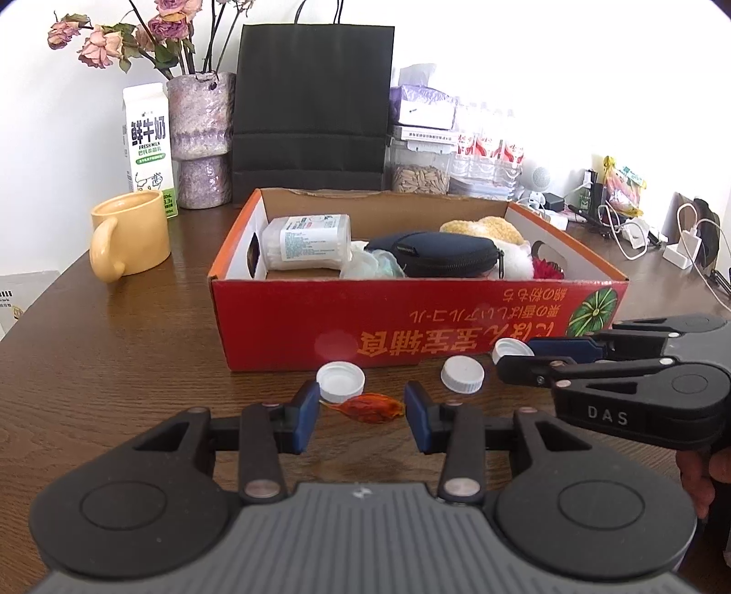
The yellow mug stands 7.6 centimeters high.
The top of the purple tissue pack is 21.1 centimeters above the work surface.
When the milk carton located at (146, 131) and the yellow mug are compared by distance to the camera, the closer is the yellow mug.
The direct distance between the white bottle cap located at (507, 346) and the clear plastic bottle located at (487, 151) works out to 53.9 centimeters.
